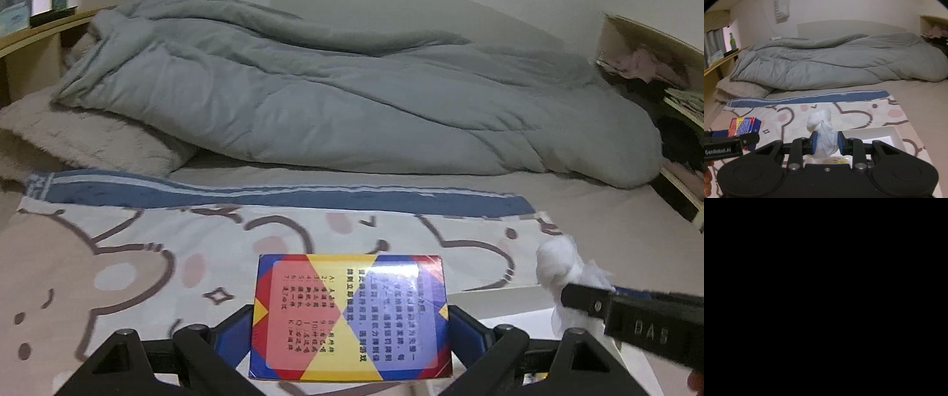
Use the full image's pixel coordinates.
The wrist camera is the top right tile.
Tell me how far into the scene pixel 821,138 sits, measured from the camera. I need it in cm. About 12.9 cm.
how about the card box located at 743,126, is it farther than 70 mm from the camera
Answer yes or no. Yes.
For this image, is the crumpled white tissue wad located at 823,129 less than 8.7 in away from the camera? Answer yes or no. Yes.
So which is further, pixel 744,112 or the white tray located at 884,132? Pixel 744,112.
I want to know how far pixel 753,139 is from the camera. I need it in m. About 0.135 m.
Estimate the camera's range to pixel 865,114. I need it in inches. About 17.3 in.
